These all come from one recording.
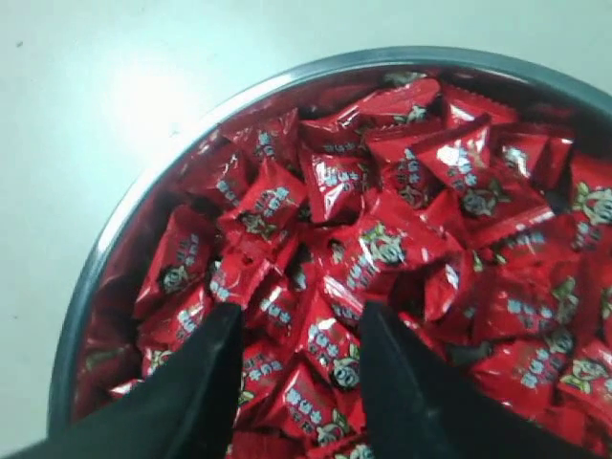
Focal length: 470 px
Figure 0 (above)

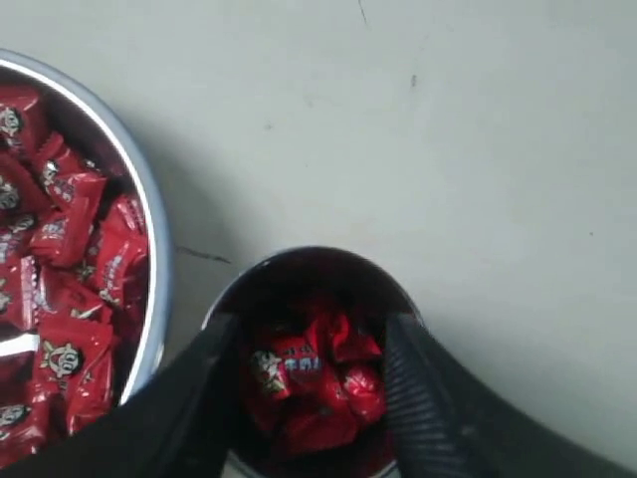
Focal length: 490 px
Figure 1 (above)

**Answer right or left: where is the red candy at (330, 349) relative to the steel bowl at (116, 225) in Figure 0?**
right

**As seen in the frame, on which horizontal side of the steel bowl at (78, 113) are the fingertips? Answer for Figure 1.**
right

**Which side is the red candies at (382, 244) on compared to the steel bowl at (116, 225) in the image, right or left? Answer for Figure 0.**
right

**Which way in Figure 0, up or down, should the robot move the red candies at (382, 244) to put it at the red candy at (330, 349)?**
down

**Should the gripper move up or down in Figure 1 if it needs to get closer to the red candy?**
up

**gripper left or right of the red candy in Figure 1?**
right

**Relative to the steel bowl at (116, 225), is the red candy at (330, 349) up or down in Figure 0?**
down

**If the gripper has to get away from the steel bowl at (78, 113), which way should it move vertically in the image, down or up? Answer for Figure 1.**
down

